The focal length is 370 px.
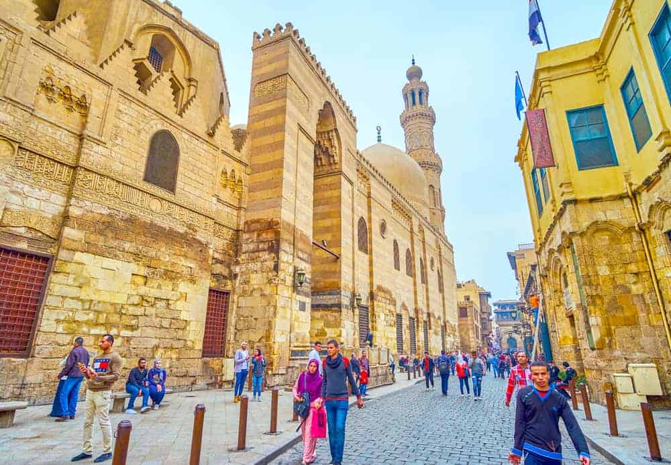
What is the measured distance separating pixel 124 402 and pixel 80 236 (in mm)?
3536

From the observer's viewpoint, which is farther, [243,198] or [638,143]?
[243,198]

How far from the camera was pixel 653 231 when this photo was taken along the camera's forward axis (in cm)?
837

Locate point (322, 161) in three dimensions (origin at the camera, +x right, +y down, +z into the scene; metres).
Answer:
(-0.58, -3.16, 16.30)

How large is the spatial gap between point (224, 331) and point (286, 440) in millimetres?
6271

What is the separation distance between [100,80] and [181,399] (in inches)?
301

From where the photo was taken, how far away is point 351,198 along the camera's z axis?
16.7 m

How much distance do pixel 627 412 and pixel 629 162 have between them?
5920 mm

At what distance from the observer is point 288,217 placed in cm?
1183

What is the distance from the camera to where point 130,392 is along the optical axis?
22.6ft

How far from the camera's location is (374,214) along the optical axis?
19594 millimetres

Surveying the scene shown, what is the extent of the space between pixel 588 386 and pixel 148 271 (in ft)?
37.8

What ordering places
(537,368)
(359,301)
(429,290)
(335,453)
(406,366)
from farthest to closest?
(429,290) → (406,366) → (359,301) → (335,453) → (537,368)

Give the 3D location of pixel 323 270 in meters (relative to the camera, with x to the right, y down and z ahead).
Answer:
(-0.50, 1.52, 14.88)

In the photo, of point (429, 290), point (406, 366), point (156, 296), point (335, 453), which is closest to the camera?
point (335, 453)

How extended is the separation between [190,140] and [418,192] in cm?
2428

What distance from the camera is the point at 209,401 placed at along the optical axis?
26.7 ft

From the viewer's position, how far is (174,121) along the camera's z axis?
10.3 meters

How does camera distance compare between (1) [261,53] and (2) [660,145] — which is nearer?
(2) [660,145]

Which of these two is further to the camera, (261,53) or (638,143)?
(261,53)

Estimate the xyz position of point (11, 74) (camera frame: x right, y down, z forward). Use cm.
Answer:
(-625, -306, 708)

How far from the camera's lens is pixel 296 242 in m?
12.0

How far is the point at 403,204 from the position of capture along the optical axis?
78.3 ft
